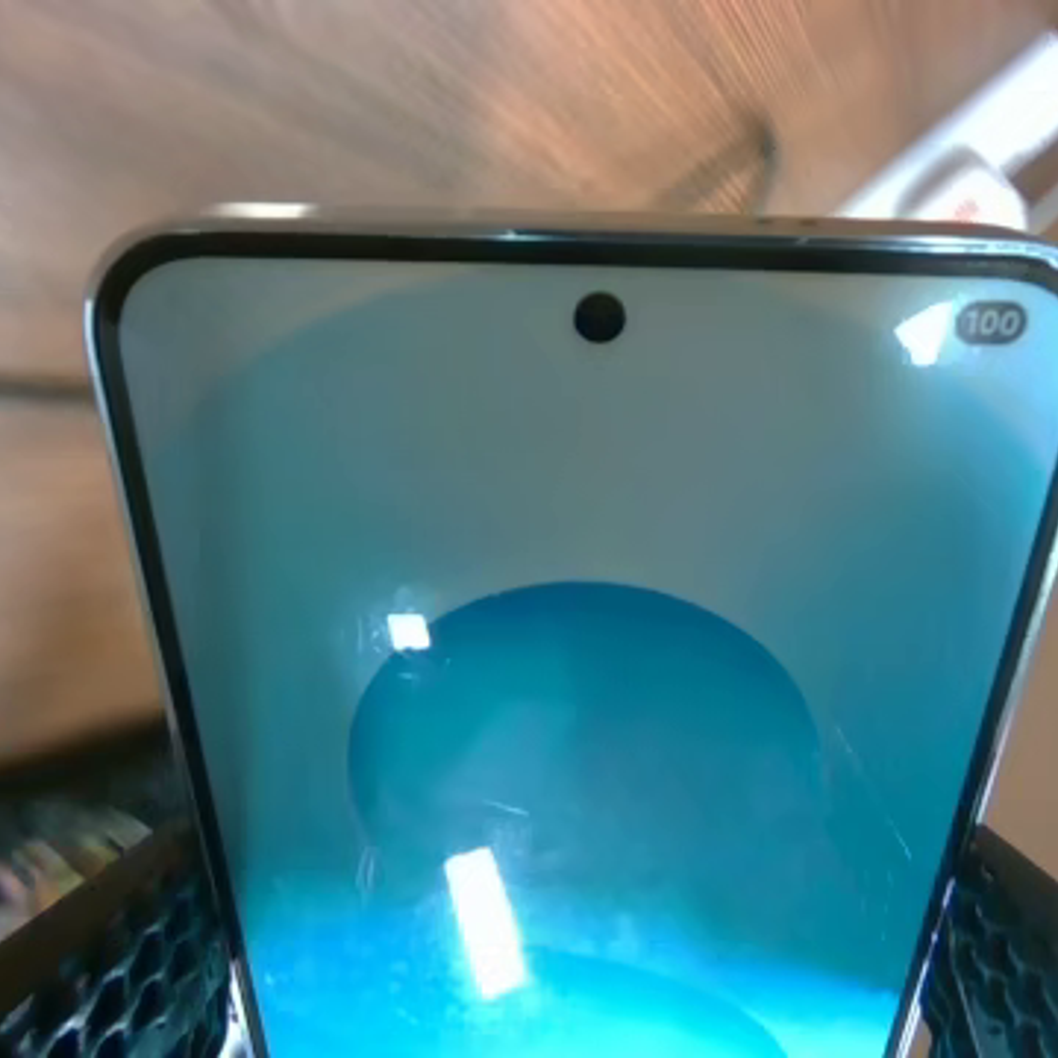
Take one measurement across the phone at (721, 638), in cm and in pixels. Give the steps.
Real span ≈ 7.1 cm
Edges: (158, 635), (1030, 641)
Apparent span = sqrt((1030 - 158)^2 + (641 - 635)^2) = 872 px
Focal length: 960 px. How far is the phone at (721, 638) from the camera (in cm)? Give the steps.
Distance = focal length * real span / apparent span = 960 * 7.1 / 872 = 7.8 cm
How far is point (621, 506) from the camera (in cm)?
7.3
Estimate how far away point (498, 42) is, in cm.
21.1
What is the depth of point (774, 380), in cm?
6.8
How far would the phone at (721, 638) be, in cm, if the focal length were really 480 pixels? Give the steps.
Distance = focal length * real span / apparent span = 480 * 7.1 / 872 = 3.9 cm
